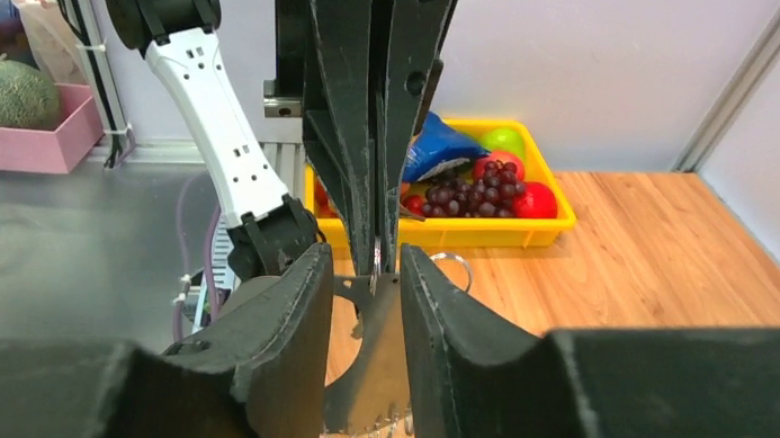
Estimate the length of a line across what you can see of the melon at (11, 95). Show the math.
True span ≈ 10.0 cm
Edge pixels: (10, 128), (14, 61)
Span in the image = √((14 − 10)² + (128 − 61)²) = 67 px
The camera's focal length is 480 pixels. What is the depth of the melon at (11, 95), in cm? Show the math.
Distance from the camera = focal length × true span ÷ span in the image = 480 × 10.0 ÷ 67 = 71.6 cm
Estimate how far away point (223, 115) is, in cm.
47.6
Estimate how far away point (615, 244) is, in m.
0.726
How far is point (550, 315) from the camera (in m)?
0.618
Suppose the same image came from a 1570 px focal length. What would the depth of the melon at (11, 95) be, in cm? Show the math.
Distance from the camera = focal length × true span ÷ span in the image = 1570 × 10.0 ÷ 67 = 234.3 cm
